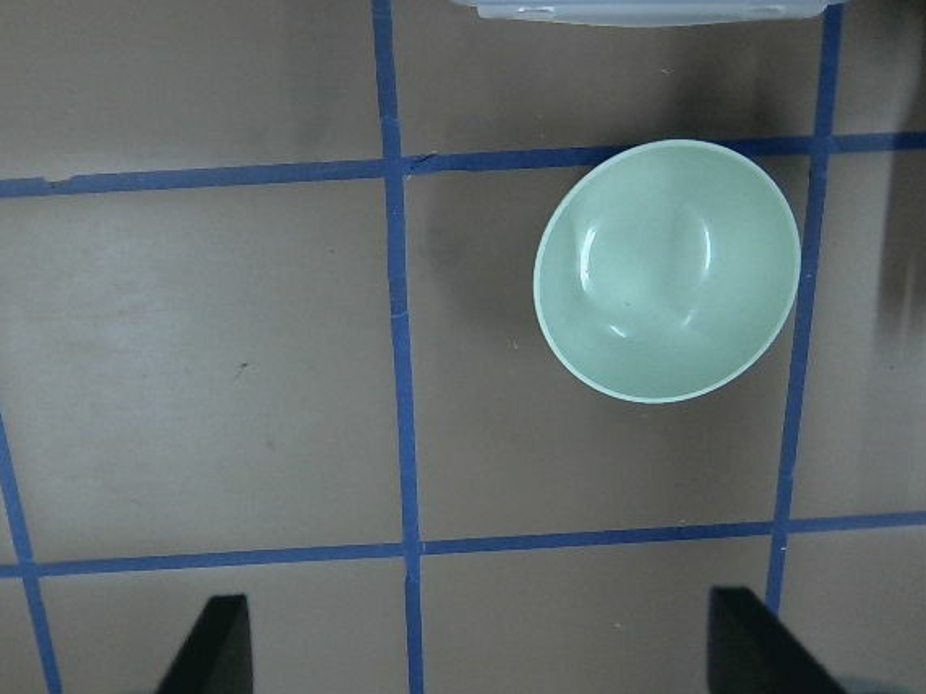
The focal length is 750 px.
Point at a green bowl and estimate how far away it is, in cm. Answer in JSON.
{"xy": [668, 263], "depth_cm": 43.2}
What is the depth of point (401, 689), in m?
0.51
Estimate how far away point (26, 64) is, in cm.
39.9
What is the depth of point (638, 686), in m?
0.52
